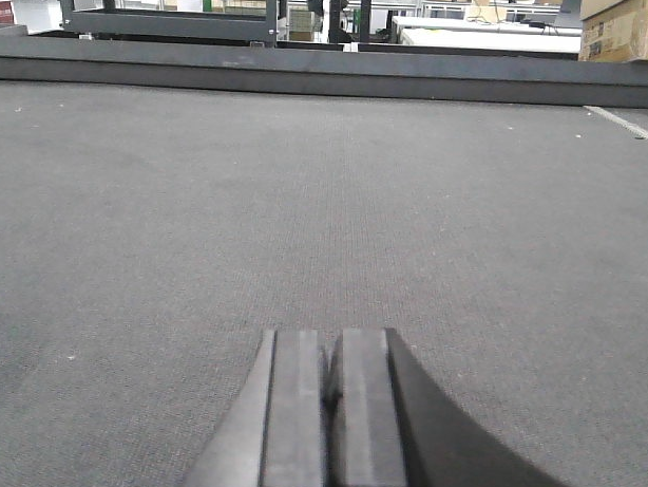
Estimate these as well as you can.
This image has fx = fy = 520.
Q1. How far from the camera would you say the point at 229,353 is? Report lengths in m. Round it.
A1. 0.33 m

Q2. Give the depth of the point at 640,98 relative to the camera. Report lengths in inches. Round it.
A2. 39 in

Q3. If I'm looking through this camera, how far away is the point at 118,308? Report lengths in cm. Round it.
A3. 36 cm

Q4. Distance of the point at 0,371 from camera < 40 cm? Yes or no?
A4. yes

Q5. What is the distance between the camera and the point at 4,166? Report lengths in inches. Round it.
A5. 23 in

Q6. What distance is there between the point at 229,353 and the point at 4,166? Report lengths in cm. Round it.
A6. 43 cm

